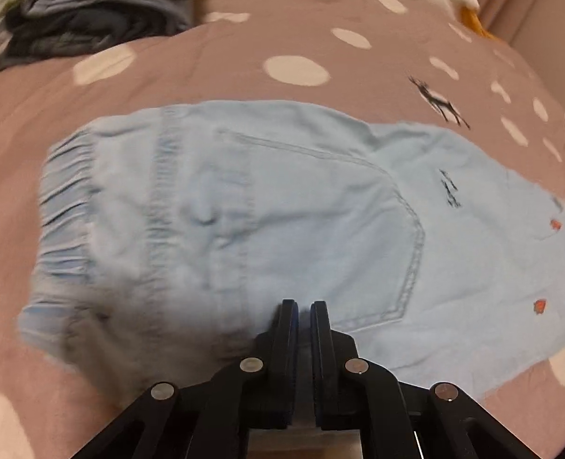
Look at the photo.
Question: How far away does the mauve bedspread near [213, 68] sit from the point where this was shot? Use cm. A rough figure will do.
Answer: 23 cm, roughly.

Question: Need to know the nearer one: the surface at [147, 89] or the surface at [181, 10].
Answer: The closer one is the surface at [147, 89].

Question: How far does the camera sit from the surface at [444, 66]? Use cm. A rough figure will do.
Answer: Estimated at 42 cm.

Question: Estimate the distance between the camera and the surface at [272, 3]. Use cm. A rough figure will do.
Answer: Somewhere near 37 cm.

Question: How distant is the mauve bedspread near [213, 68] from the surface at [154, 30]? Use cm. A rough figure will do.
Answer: My estimate is 12 cm.

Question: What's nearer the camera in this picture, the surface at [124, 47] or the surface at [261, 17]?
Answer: The surface at [124, 47] is nearer the lens.

